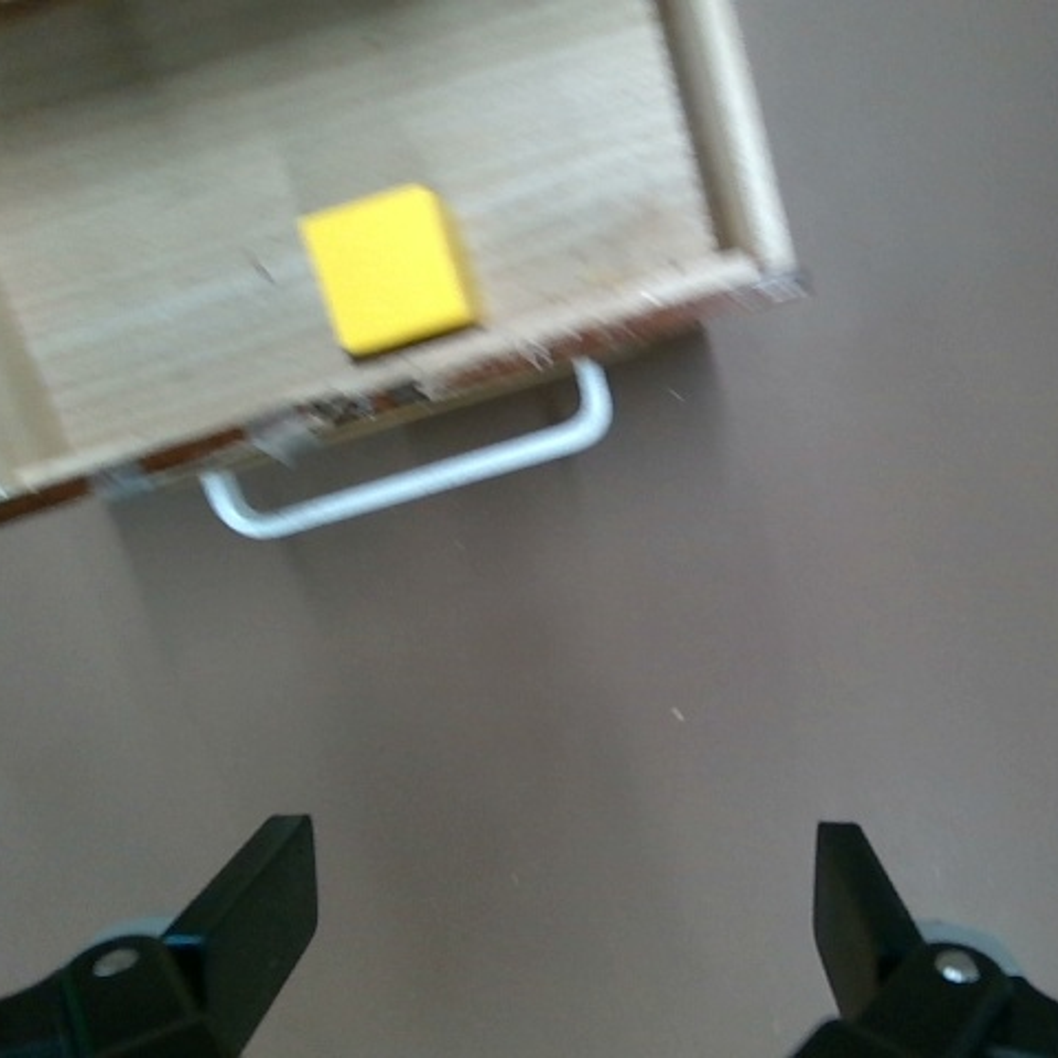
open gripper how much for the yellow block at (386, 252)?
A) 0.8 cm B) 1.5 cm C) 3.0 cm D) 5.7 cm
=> D
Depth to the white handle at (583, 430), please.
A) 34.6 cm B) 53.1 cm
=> A
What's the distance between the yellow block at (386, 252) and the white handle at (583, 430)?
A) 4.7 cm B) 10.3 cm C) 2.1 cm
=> B
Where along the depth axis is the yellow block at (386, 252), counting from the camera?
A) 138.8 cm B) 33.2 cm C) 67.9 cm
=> B
